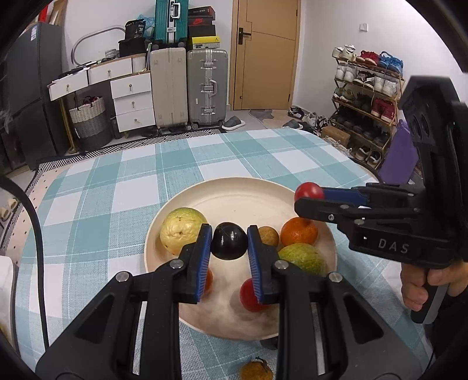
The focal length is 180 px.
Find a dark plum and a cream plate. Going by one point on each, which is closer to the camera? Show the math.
Dark plum: pixel (229, 243), depth ~ 11.7 cm
Cream plate: pixel (234, 183), depth ~ 28.1 cm
Compare the depths: 11.7 < 28.1
Closer to the camera: dark plum
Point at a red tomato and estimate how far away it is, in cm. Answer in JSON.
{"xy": [249, 297], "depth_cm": 14.4}
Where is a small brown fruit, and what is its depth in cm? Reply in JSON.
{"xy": [267, 235], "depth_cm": 19.8}
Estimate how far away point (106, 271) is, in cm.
17.2
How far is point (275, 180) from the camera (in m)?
0.33
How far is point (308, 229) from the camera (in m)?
0.19
